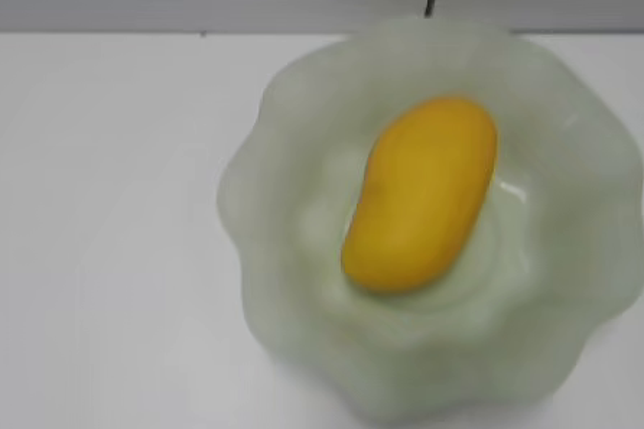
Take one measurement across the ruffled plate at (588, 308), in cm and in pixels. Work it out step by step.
Actual size ≈ 19.8 cm
Edges: (234, 246), (643, 181)
Size in pixels = √((643 - 234)² + (246 - 181)²) = 414 px
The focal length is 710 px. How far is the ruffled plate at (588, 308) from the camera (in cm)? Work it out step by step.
Distance = focal length × actual size / size in pixels = 710 × 19.8 / 414 = 34.0 cm
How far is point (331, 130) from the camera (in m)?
0.387
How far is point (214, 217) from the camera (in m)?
0.398
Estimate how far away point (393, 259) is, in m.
0.346
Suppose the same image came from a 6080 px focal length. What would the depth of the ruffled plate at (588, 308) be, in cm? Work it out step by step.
Distance = focal length × actual size / size in pixels = 6080 × 19.8 / 414 = 290.8 cm
